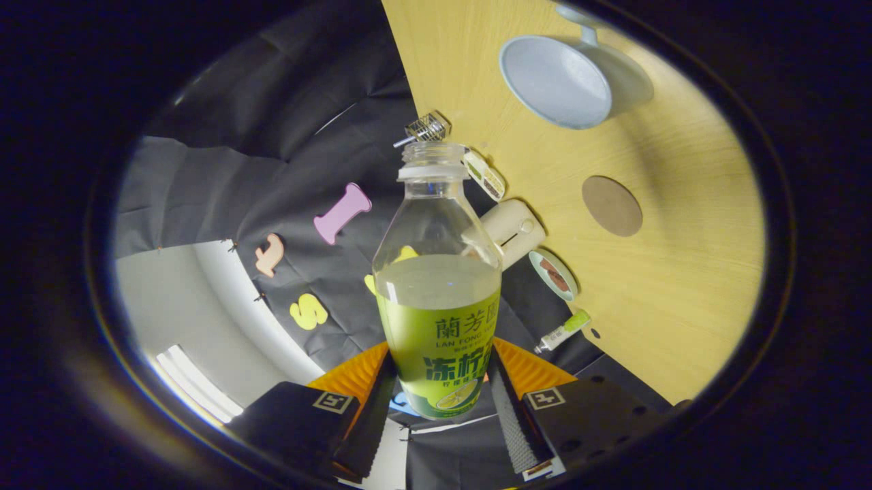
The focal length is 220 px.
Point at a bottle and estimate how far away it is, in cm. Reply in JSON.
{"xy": [437, 267], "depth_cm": 8.0}
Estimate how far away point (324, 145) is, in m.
0.788
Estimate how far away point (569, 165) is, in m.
0.282
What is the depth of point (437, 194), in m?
0.087
